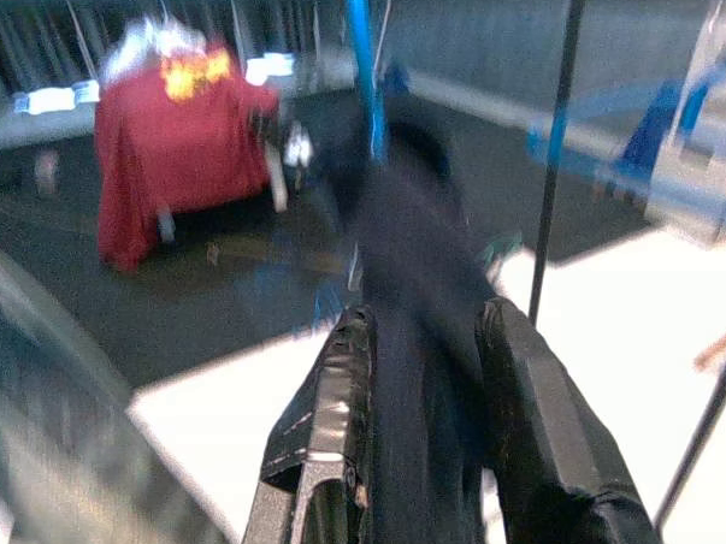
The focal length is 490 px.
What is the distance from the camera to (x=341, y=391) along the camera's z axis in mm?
74

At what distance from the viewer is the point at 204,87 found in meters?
1.423

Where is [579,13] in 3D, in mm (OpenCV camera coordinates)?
(277, -331, 621)

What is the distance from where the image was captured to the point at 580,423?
66mm

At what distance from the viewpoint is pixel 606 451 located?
0.064m

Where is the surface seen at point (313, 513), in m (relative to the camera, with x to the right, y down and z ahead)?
(-0.006, 0.030, 0.062)

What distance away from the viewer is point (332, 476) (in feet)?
0.208

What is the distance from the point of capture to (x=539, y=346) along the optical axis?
81 mm

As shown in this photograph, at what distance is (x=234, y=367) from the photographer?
1114 millimetres

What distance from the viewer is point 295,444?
0.067m

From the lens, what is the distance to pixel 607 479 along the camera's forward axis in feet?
0.199

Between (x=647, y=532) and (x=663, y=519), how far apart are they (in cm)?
81.9

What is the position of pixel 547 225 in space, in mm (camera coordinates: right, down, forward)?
(275, -69, 728)
